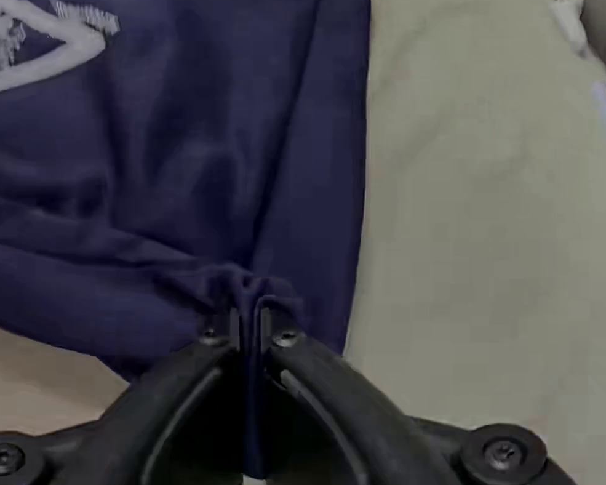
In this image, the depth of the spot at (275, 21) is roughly 22.1 cm.
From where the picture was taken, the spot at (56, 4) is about 20.3 cm away.
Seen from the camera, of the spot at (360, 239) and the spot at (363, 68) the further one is the spot at (363, 68).
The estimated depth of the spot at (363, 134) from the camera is 20.9 cm.
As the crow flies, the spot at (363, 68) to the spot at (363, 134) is 6.0 cm.
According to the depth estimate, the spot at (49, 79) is 17.8 cm from the camera.
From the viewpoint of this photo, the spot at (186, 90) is 19.2 cm away.
